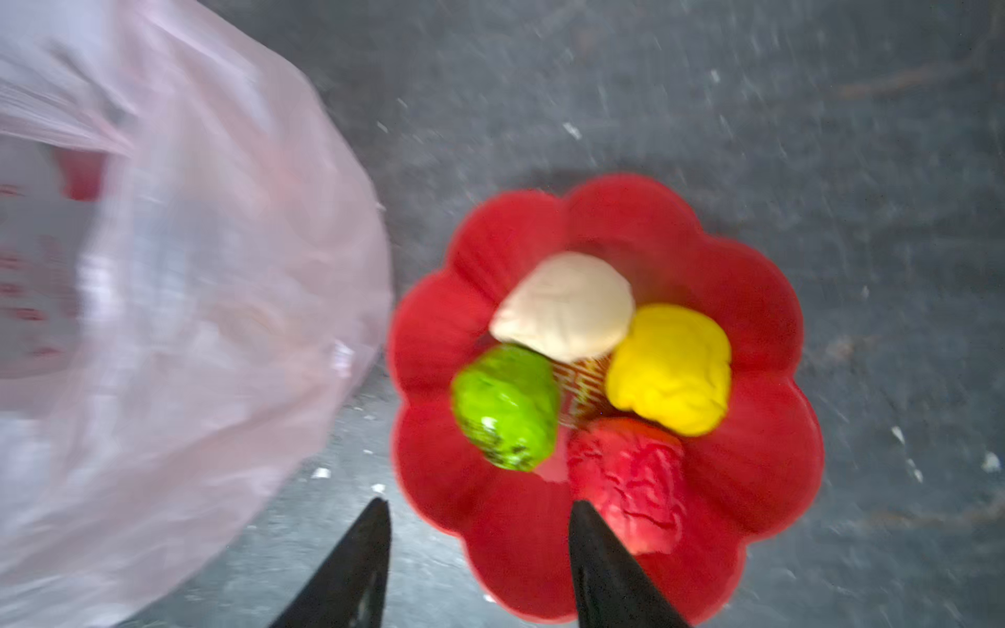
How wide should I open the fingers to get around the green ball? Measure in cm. 6.3 cm
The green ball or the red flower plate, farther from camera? the red flower plate
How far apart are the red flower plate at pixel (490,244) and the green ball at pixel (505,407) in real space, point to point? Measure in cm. 10.8 cm
